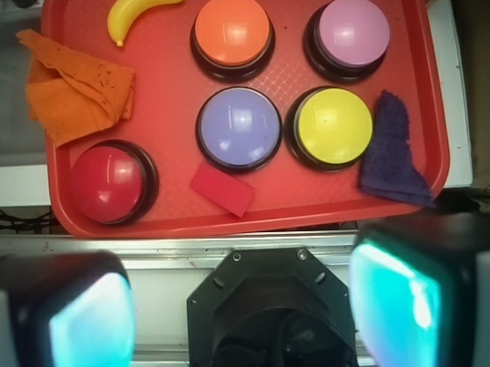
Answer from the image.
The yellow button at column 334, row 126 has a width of 72 mm.
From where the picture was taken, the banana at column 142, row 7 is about 298 mm away.
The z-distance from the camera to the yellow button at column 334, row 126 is 274 mm.
